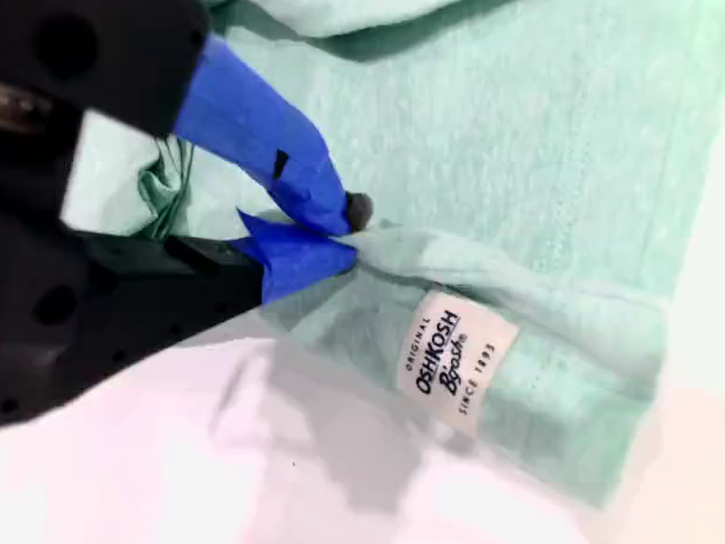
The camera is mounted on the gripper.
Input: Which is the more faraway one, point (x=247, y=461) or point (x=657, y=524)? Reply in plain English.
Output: That's point (x=247, y=461).
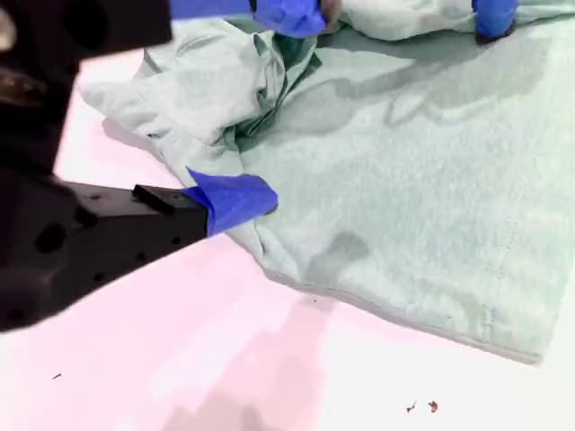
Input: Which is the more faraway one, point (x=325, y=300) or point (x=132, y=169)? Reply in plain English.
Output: That's point (x=132, y=169).
